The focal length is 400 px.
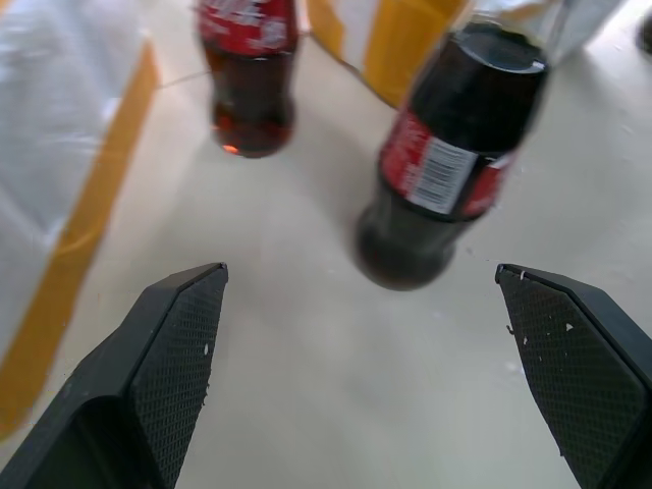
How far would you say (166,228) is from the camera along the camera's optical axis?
0.22m

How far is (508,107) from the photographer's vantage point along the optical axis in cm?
13.1

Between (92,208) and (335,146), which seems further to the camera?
(335,146)

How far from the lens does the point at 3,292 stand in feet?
0.52

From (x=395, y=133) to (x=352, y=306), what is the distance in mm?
94

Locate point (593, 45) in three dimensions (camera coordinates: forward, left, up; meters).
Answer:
(0.365, -0.245, 0.186)

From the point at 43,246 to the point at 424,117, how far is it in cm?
17.0

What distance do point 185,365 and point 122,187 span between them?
0.628ft

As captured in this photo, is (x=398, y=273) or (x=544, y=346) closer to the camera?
(x=544, y=346)

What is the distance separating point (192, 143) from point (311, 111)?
84mm

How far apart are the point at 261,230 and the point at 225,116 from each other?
3.03 inches

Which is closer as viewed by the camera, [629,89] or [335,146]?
[335,146]

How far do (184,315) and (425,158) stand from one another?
10.4 cm

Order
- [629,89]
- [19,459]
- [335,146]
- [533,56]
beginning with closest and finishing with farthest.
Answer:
[19,459] → [533,56] → [335,146] → [629,89]

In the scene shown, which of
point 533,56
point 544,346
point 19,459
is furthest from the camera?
point 533,56

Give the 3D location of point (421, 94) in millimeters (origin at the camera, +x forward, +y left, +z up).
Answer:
(141, -33, 54)

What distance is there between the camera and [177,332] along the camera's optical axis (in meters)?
0.07

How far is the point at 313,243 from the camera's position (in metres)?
0.23

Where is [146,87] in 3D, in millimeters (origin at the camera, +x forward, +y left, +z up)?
(263, 119, 106)

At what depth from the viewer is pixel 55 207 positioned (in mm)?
185

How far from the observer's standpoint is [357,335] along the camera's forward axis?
204 millimetres

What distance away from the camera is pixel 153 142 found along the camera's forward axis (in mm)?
253

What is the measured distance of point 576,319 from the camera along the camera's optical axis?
7.2 centimetres
